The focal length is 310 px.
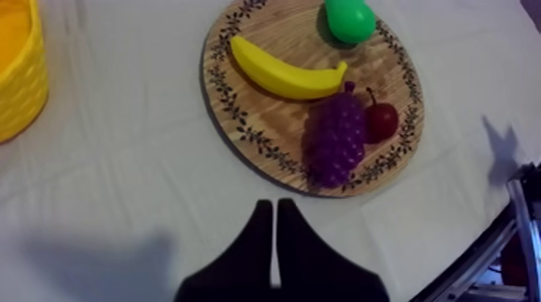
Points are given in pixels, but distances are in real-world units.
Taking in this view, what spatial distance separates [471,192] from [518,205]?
153mm

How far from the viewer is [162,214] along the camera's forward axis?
319mm

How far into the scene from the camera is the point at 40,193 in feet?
0.93

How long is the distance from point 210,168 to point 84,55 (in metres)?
0.23

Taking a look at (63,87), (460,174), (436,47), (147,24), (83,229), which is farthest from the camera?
(436,47)

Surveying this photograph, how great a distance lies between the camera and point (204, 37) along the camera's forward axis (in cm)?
39.1

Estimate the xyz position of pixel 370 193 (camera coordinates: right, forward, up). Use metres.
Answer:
(0.131, 0.390, -0.053)

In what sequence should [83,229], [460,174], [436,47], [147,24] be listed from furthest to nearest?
[436,47], [460,174], [147,24], [83,229]

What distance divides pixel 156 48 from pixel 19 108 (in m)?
0.19

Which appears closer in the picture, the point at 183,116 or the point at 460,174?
the point at 183,116

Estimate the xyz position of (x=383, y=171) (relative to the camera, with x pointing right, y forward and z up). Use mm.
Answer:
(149, 391, -24)

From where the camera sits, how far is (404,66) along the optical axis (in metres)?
0.46

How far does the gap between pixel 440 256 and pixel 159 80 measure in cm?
46.4

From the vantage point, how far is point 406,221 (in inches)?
15.49

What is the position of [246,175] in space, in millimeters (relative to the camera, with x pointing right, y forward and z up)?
(-27, 355, -25)

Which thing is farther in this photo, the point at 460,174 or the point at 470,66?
the point at 470,66

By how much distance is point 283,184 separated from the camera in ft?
1.18

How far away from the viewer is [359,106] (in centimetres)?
35.3

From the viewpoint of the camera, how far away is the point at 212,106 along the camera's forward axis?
35.4 cm

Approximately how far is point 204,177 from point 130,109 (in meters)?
0.12

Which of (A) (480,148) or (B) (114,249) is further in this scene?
(A) (480,148)

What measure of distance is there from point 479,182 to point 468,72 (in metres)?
0.23

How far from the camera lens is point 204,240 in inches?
12.70
